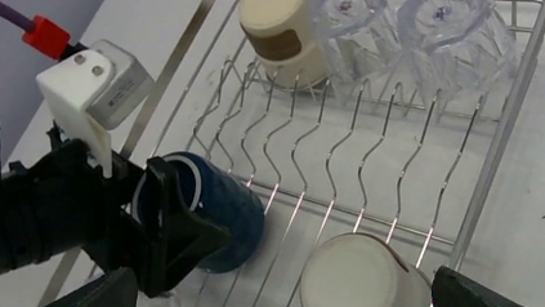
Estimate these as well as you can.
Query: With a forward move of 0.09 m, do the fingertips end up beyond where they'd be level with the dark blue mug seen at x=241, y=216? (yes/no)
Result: No
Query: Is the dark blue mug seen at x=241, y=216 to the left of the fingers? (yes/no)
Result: Yes
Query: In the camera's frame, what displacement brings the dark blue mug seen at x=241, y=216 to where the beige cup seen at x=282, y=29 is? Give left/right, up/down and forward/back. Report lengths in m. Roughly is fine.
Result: Right: 0.03 m, up: 0.16 m and forward: 0.00 m
